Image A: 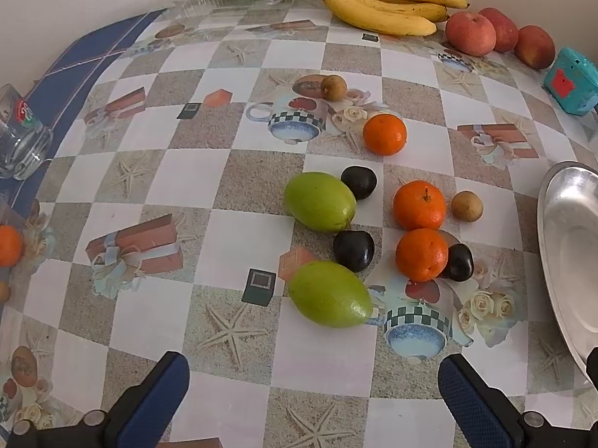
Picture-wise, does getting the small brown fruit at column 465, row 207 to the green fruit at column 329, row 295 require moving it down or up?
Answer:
down
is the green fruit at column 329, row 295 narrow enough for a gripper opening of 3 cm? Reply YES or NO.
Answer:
NO.
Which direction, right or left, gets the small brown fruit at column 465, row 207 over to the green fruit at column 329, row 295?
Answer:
left
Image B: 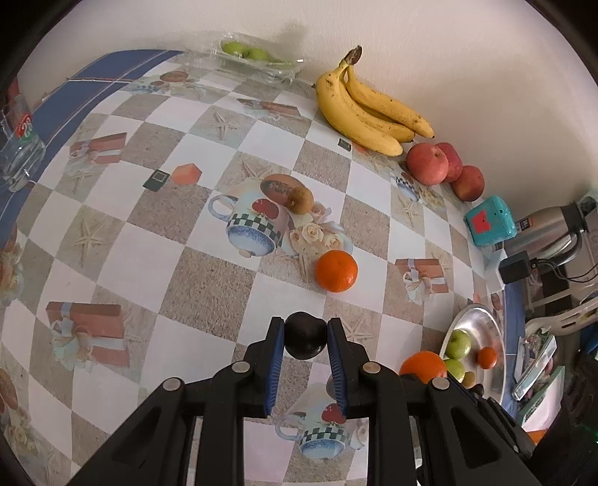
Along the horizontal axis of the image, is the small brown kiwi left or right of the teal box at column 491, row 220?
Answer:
left
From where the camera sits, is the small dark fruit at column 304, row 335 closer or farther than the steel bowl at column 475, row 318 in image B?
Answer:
closer
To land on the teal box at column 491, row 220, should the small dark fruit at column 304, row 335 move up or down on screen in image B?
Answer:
up
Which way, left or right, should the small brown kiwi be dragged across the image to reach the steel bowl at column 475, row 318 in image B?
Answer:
right
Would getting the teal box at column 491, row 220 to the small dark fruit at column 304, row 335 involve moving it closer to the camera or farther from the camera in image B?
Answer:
closer
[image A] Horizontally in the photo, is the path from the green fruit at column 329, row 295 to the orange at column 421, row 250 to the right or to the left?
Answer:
right
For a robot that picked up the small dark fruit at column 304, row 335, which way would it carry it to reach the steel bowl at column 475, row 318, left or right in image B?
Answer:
right
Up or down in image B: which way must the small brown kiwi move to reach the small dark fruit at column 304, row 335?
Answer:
down
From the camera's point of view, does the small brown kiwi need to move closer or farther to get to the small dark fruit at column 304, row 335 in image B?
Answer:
closer
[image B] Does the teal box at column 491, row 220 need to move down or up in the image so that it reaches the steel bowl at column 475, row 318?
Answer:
down
